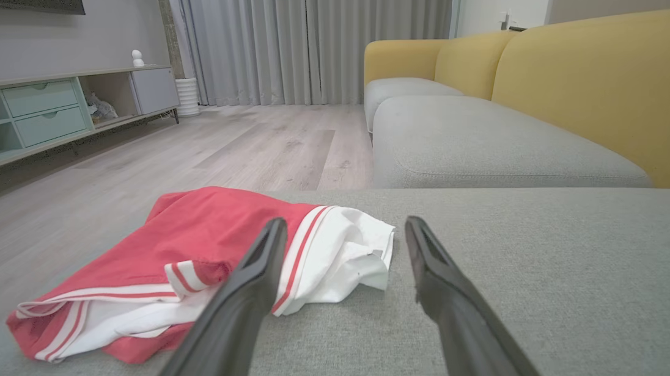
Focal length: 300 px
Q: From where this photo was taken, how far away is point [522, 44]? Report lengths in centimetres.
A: It's 128.1 centimetres away.
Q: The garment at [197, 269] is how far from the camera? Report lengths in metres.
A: Depth: 0.184 metres.
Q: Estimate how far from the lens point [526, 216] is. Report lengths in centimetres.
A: Close to 32.7 centimetres.
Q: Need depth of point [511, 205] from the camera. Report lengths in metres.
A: Maybe 0.358 metres.
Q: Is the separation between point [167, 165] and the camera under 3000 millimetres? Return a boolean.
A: true
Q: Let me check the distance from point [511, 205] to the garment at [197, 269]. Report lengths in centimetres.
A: My estimate is 35.1 centimetres.
